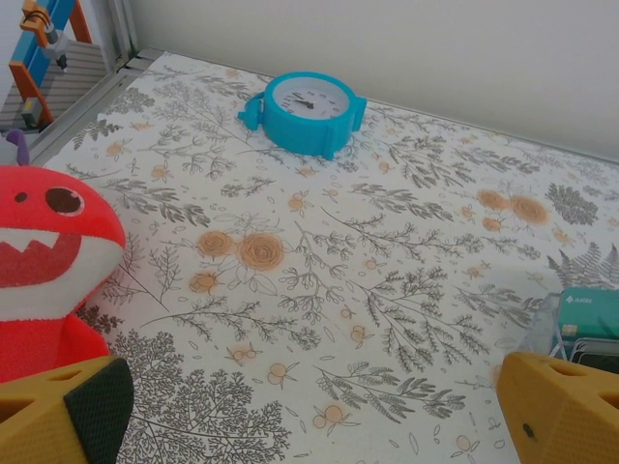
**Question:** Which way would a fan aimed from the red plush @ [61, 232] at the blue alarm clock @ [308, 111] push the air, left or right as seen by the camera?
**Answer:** Right.

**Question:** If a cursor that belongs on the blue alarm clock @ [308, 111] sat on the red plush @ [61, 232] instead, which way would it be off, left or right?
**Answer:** Left.

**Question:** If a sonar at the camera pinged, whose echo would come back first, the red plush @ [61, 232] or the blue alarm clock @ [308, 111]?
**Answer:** The red plush.

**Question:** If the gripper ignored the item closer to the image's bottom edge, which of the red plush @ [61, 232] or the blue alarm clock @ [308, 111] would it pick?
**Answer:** The blue alarm clock.

